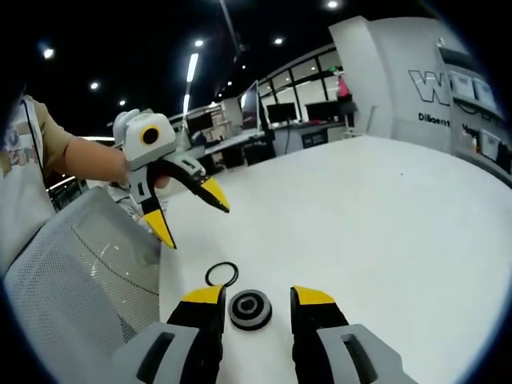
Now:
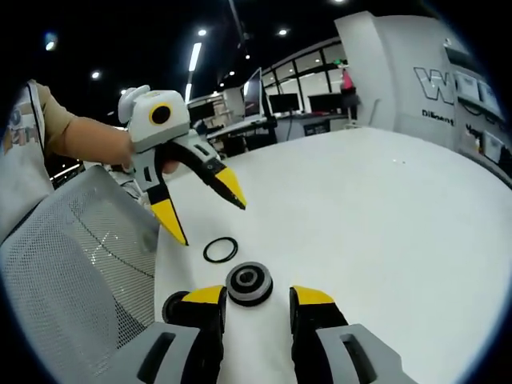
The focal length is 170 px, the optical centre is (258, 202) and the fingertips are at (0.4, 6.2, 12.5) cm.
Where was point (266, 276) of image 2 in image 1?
[265, 303]
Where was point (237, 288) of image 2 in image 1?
[238, 315]
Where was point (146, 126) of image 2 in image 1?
[138, 147]
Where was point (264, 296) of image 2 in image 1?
[264, 322]
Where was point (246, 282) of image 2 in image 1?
[247, 310]
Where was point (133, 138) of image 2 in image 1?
[127, 157]
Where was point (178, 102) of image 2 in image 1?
[165, 124]
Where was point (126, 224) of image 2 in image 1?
[124, 241]
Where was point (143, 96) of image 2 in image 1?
[134, 119]
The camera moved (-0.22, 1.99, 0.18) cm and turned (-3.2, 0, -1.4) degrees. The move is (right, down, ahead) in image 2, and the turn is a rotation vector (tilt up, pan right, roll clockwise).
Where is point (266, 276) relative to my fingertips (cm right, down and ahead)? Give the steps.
Match in image 1: (265, 303)
Lens distortion: too large to triangulate
Estimated depth ~ 13.8 cm
Right of the camera ~ 0.7 cm
Down from the camera ~ 6.4 cm
From the fingertips = (right, down, depth) - fingertips = (0.7, 6.4, 13.8) - (0.4, 6.2, 12.5) = (0.3, 0.2, 1.3) cm
If I closed now, would that point be between the fingertips? maybe
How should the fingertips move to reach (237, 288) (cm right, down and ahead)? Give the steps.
Match in image 1: (238, 315)
Lens distortion: too large to triangulate
Estimated depth ~ 13.3 cm
Right of the camera ~ -1.8 cm
Down from the camera ~ 7.4 cm
From the fingertips = (right, down, depth) - fingertips = (-1.8, 7.4, 13.3) - (0.4, 6.2, 12.5) = (-2.2, 1.2, 0.8) cm
If I closed now, would that point be between the fingertips? maybe
